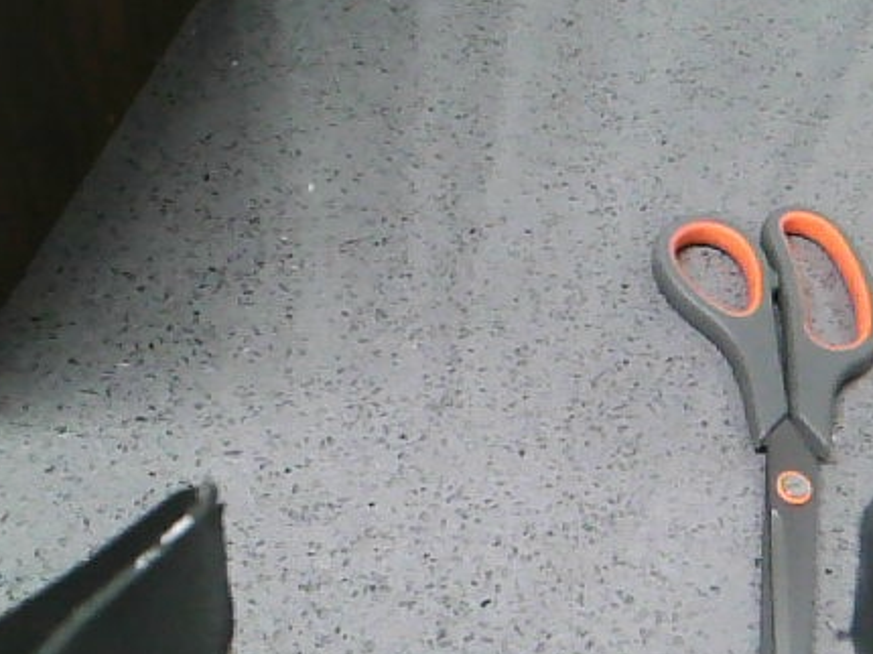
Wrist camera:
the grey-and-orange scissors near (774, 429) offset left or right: 0.068 metres right
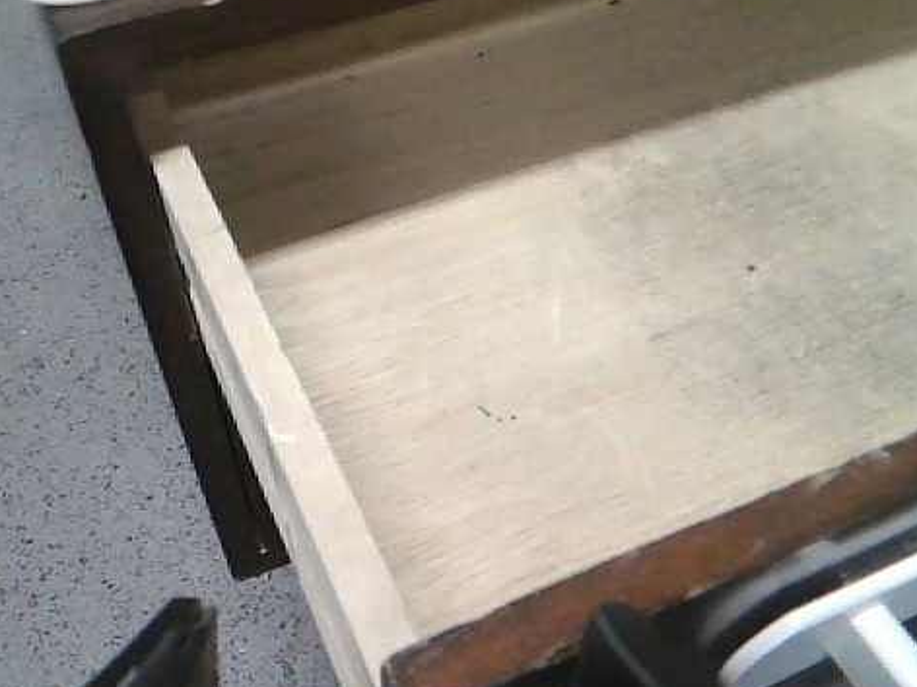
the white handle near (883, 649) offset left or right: 0.078 metres right
